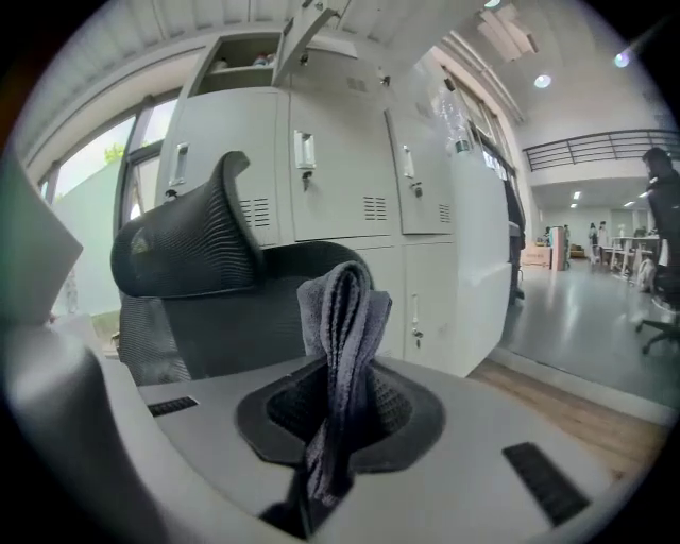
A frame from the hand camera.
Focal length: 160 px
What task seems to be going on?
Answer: Picking up or handling a cloth
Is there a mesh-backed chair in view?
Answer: Yes, there is a black mesh chair.
Of point [386, 173] and point [332, 141], which one is farther from the camera?
Answer: Point [386, 173]
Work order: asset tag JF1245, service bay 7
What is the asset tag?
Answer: JF1245
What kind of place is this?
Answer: It looks like an open office or workshop with a shiny grey floor and a railed upper level.
Under 200 millimetres from the camera, the white lockers located at [351, 159]? (yes/no)
Answer: No
